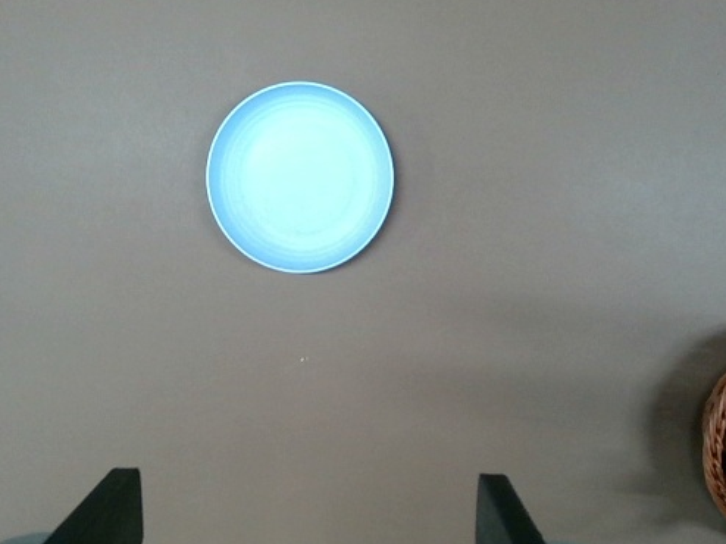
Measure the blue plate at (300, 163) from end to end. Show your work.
Actual span ≈ 19.9 cm
Edges: (300, 83), (300, 272)
Span in pixels = 272 − 83 = 189 px
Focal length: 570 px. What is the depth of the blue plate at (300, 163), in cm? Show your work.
Distance = focal length × actual span ÷ span in pixels = 570 × 19.9 ÷ 189 = 60.0 cm
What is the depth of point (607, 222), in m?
0.62
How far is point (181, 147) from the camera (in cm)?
62.6
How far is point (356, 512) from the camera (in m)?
0.67
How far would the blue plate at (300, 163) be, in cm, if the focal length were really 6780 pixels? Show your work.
Distance = focal length × actual span ÷ span in pixels = 6780 × 19.9 ÷ 189 = 713.9 cm
